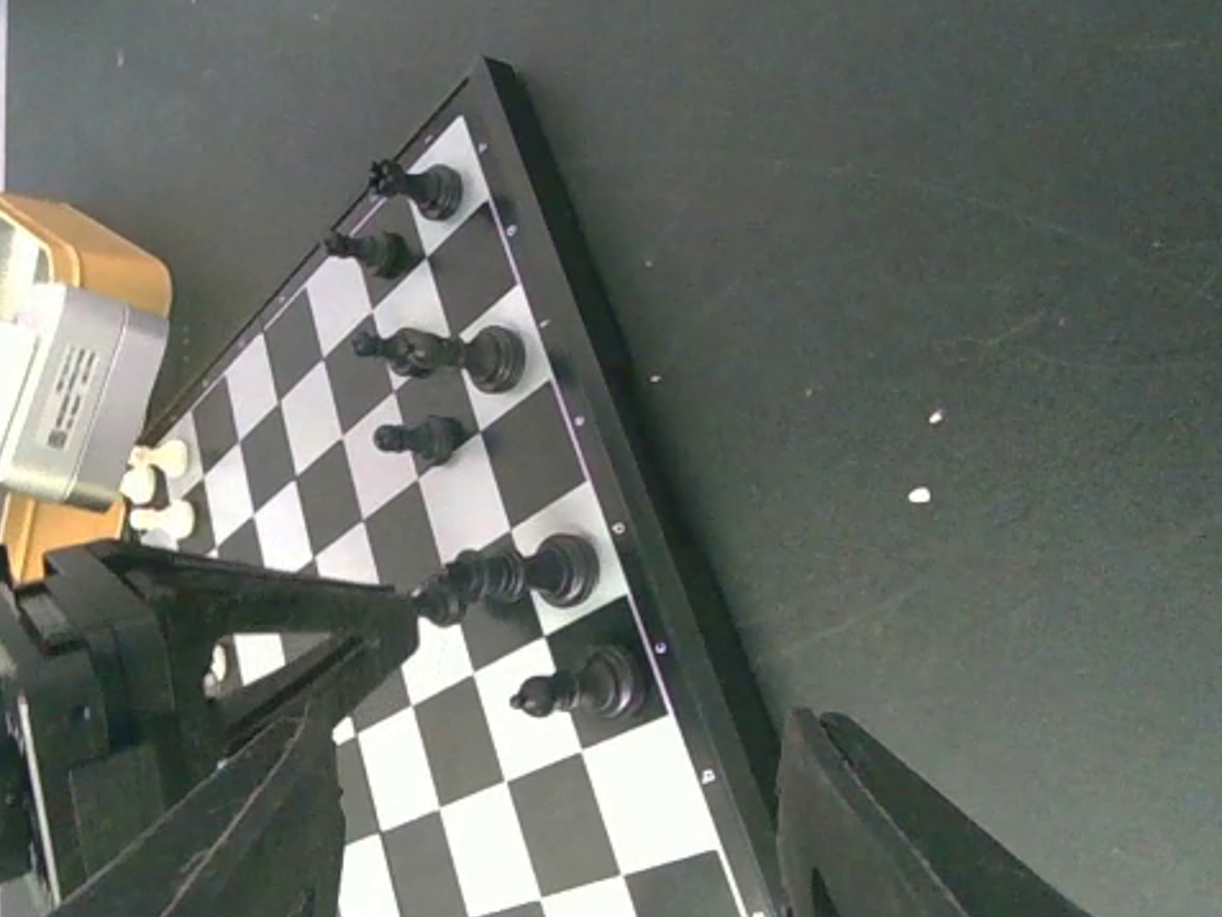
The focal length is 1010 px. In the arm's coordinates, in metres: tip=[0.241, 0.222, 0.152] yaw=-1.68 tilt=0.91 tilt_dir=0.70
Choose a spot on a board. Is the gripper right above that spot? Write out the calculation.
Board: pixel (554, 874)
Where the gripper would land: (559, 772)
Gap right in the picture ≈ -0.124 m
Gap up in the picture ≈ -0.066 m
Picture right, in the arm's axes = (cos(yaw), sin(yaw)) = (cos(-1.68), sin(-1.68)) = (-0.109, -0.994)
Picture up, in the arm's axes = (-sin(yaw), cos(yaw)) = (0.994, -0.109)
Move = gap right × picture right + gap up × picture up = -0.124 × (-0.109, -0.994) + (-0.066) × (0.994, -0.109) = (-0.052, 0.130) m
Goal = tip + move = (0.241, 0.222) + (-0.052, 0.130) = (0.189, 0.352) m
Distance to move = √((-0.052)² + 0.130²) = 0.140 m
Lined up (within 0.02 m)? 0.140 ≥ 0.02, so no
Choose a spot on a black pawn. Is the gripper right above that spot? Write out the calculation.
Black pawn: pixel (434, 190)
Where the gripper would land: (559, 772)
Gap right in the picture ≈ -0.161 m
Gap up in the picture ≈ 0.129 m
Picture right, in the arm's axes = (cos(yaw), sin(yaw)) = (cos(-1.68), sin(-1.68)) = (-0.109, -0.994)
Picture up, in the arm's axes = (-sin(yaw), cos(yaw)) = (0.994, -0.109)
Move = gap right × picture right + gap up × picture up = -0.161 × (-0.109, -0.994) + 0.129 × (0.994, -0.109) = (0.146, 0.146) m
Goal = tip + move = (0.241, 0.222) + (0.146, 0.146) = (0.387, 0.368) m
Distance to move = √(0.146² + 0.146²) = 0.206 m
Lined up (within 0.02 m)? 0.206 ≥ 0.02, so no
